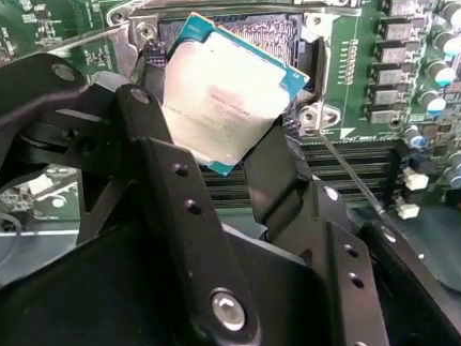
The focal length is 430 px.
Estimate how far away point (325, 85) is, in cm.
18.5
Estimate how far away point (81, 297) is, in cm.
6.1
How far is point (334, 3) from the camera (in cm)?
17.2
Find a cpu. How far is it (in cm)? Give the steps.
Location: (227, 93)
Endpoints: (165, 68), (269, 127)
Size in the image = sqrt((269 - 165)^2 + (127 - 68)^2) = 120 px
Real size ≈ 4.3 cm
Depth = focal length * real size / size in the image = 430 * 4.3 / 120 = 15.4 cm
